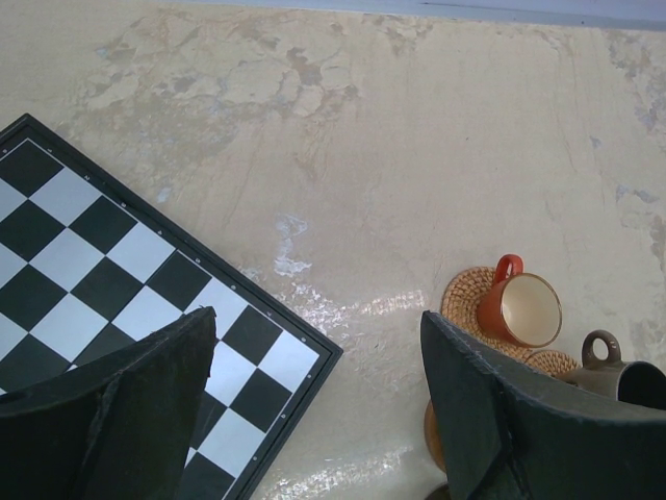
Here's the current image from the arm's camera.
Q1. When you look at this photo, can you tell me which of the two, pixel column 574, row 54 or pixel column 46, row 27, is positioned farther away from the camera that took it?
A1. Pixel column 574, row 54.

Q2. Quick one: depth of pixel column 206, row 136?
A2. Approximately 37.4 centimeters.

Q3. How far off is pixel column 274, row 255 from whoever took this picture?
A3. Approximately 36.3 centimeters.

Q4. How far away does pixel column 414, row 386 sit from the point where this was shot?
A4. Approximately 36.7 centimeters.

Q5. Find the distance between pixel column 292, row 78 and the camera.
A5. Approximately 41.5 centimeters.

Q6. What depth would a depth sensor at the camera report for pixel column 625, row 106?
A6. Approximately 54.9 centimeters.

